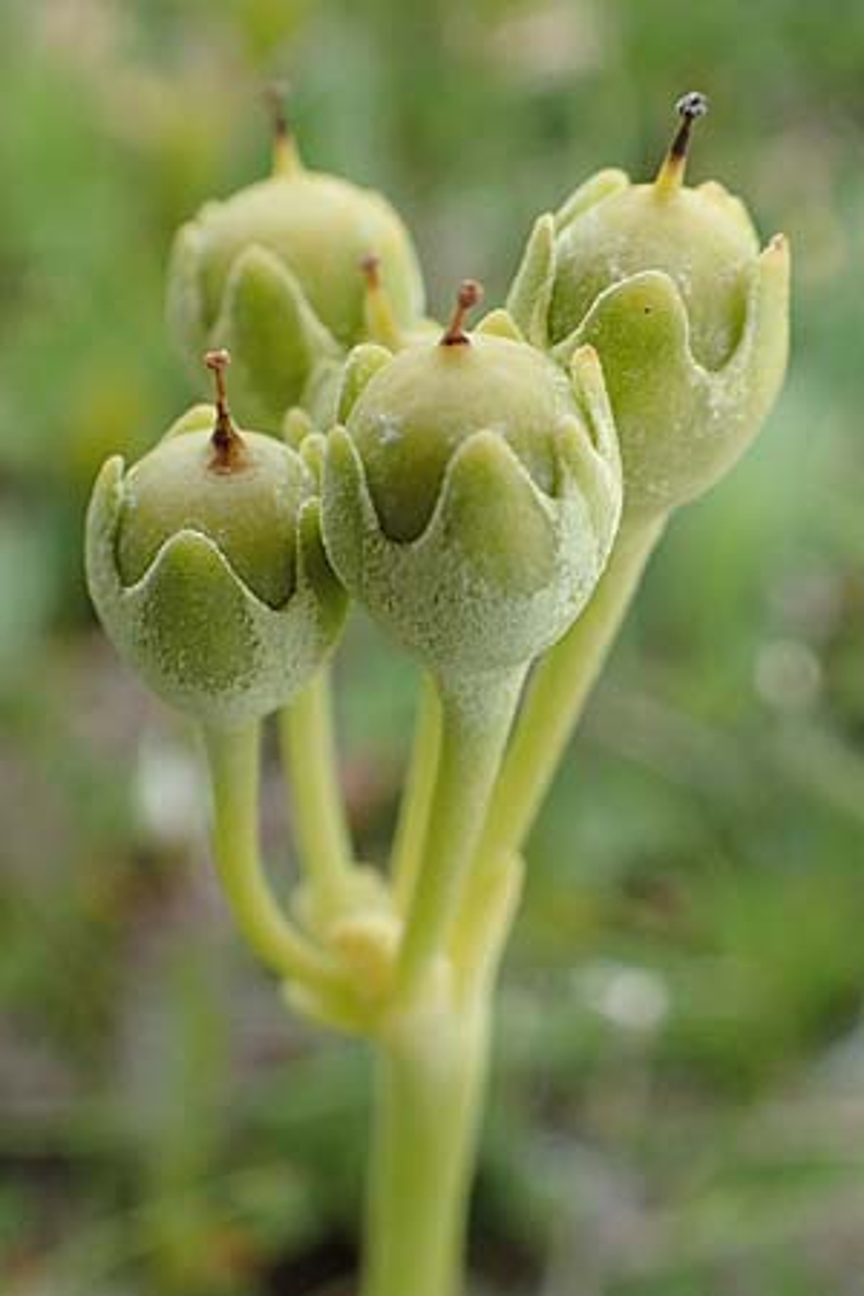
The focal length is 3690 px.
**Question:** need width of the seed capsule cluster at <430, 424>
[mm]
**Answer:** 17 mm

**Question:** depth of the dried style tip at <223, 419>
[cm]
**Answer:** 8.2 cm

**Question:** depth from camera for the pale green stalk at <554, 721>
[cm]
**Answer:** 9.5 cm

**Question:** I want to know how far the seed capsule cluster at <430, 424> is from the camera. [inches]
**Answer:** 3.1 in

